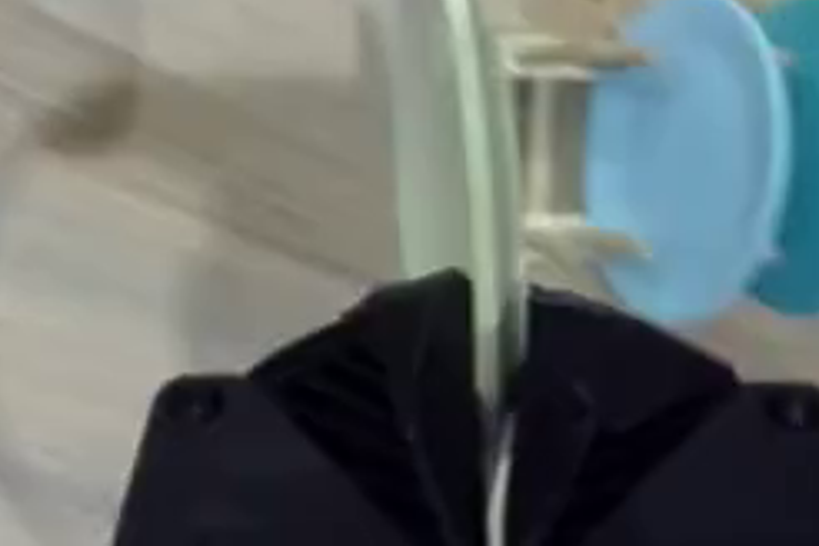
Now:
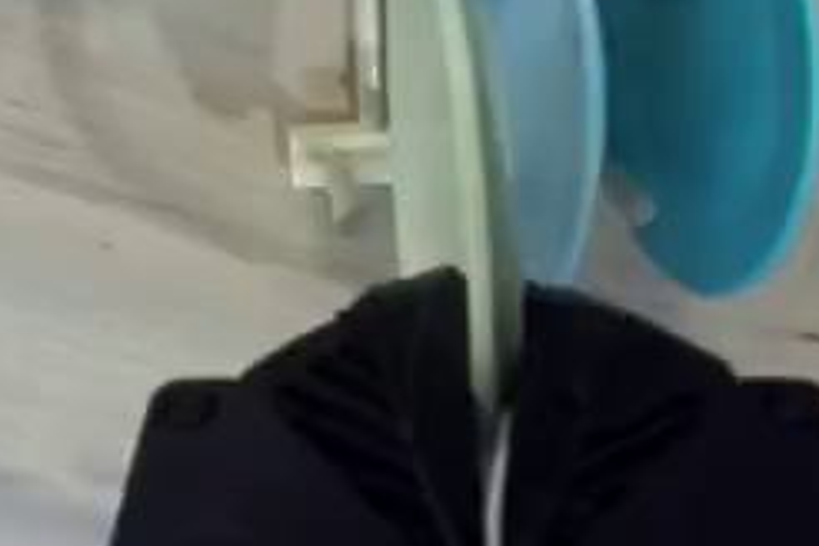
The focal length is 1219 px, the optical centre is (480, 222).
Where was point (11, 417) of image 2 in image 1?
hidden
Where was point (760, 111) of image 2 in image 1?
out of view
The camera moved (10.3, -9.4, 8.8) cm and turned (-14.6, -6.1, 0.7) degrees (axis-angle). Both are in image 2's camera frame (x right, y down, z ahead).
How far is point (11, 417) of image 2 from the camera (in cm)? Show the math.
In image 1: hidden, so can't triangulate
Depth ≈ 37.8 cm
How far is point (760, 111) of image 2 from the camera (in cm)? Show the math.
In image 1: out of view, so can't triangulate
Depth ≈ 28.1 cm
